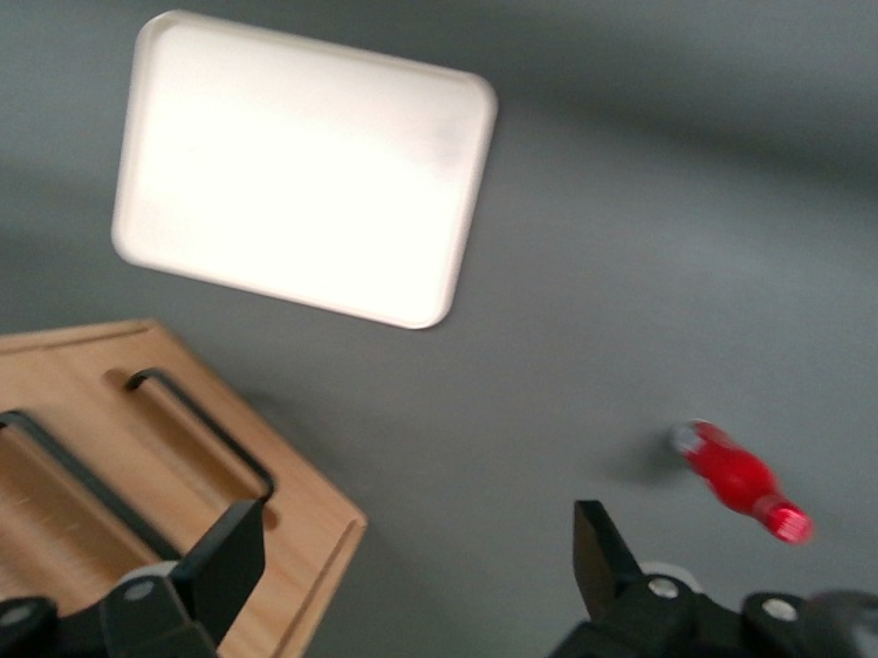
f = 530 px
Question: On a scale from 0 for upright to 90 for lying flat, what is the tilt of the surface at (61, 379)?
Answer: 1 deg.

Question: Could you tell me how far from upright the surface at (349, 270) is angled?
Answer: 90 deg.

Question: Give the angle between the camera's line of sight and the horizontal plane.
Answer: 81 deg.

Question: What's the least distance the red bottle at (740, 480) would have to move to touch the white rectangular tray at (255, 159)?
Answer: 28 centimeters.

